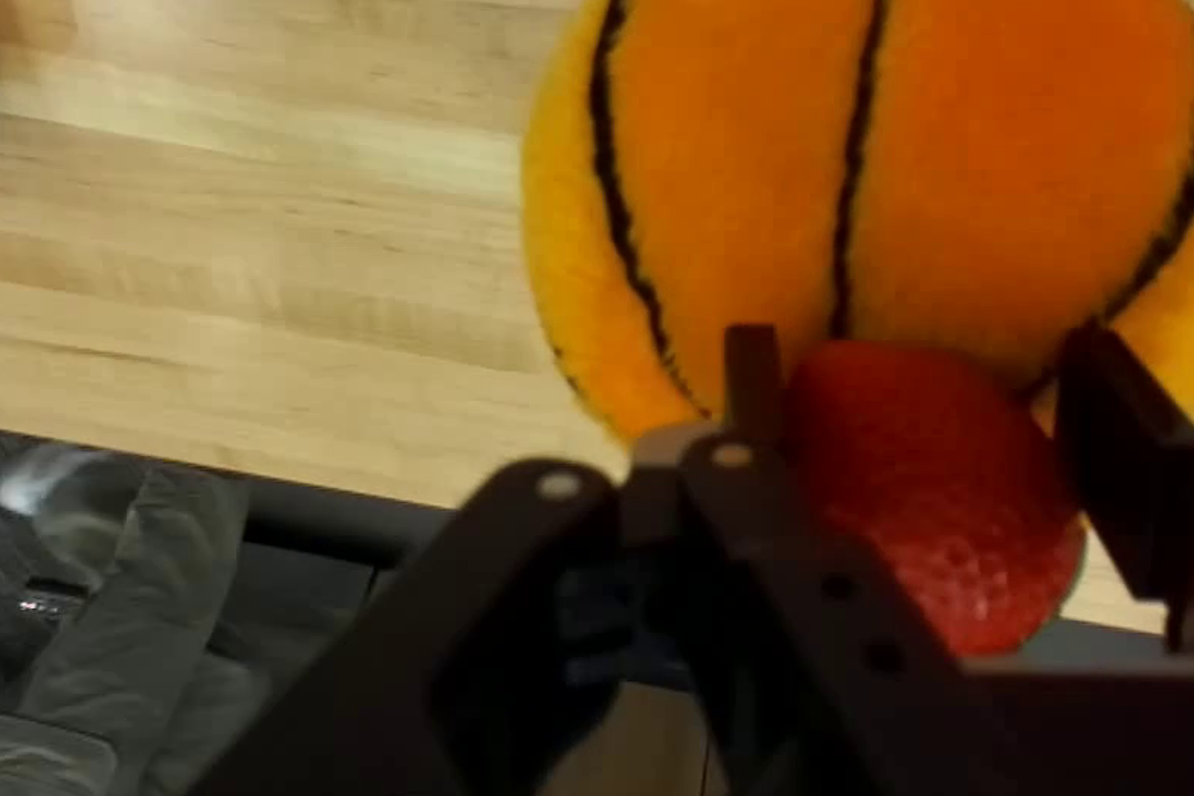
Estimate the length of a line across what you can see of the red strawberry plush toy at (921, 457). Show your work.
Actual size: about 4.6 cm
Opposite edges: (816, 349), (1062, 601)
Size in pixels = sqrt((1062 - 816)^2 + (601 - 349)^2) = 352 px
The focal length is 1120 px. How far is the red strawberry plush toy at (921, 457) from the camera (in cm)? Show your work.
Depth = focal length * actual size / size in pixels = 1120 * 4.6 / 352 = 14.6 cm
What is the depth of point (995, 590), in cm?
13.9
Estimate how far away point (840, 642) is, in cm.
8.8
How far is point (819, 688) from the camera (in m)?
0.083
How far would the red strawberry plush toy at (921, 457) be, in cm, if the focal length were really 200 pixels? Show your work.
Depth = focal length * actual size / size in pixels = 200 * 4.6 / 352 = 2.6 cm
